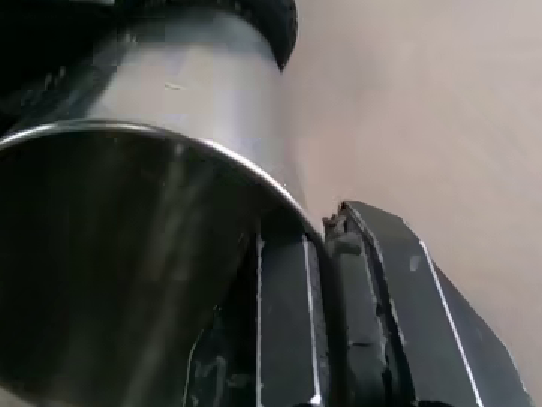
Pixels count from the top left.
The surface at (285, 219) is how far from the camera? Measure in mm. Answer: 82 mm
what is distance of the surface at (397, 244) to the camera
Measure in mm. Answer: 77 mm
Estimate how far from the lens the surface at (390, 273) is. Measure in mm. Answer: 71 mm
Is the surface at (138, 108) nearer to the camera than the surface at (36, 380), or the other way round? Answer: The surface at (138, 108)
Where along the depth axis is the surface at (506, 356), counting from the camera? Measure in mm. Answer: 65 mm
